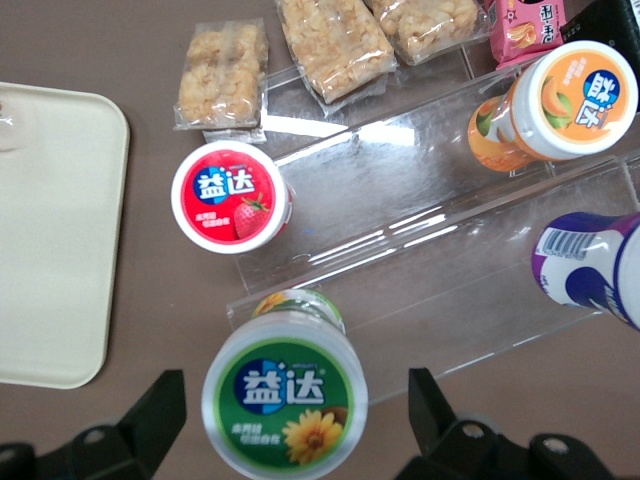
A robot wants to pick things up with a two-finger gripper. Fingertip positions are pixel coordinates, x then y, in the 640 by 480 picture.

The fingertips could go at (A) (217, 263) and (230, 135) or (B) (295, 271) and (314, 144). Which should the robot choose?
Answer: A

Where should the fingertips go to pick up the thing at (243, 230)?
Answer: [[214, 265], [267, 138]]

